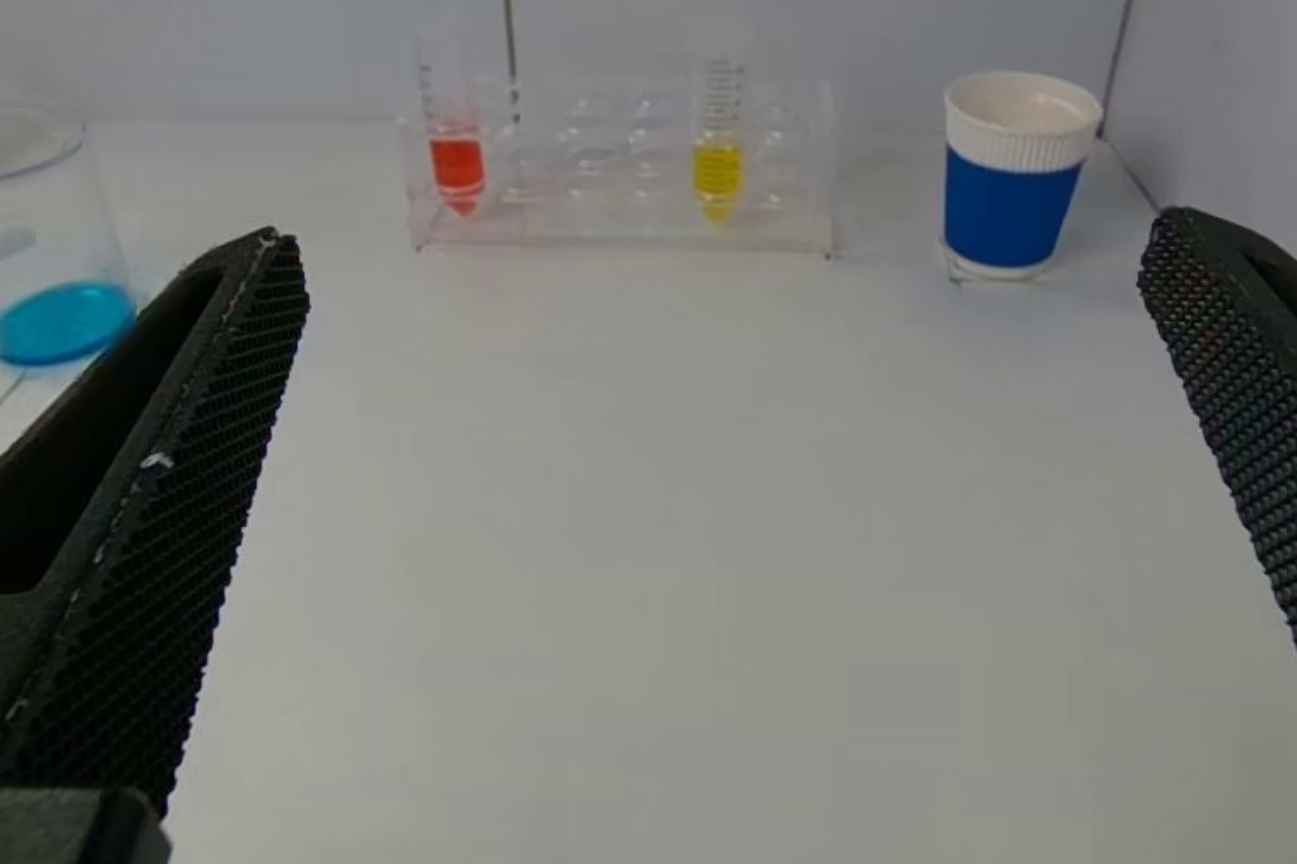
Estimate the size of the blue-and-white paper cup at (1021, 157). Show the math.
Physical span ~ 10.9 cm
Edge pixels: (1019, 276), (1024, 72)
Apparent span = sqrt((1024 - 1019)**2 + (276 - 72)**2) = 204 px
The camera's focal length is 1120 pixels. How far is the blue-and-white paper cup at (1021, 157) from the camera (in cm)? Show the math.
Depth = focal length * physical span / apparent span = 1120 * 10.9 / 204 = 59.8 cm
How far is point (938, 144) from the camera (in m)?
0.728
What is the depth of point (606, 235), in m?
0.629
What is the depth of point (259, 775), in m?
0.355
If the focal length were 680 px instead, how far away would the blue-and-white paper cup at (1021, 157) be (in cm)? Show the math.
Depth = focal length * physical span / apparent span = 680 * 10.9 / 204 = 36.3 cm
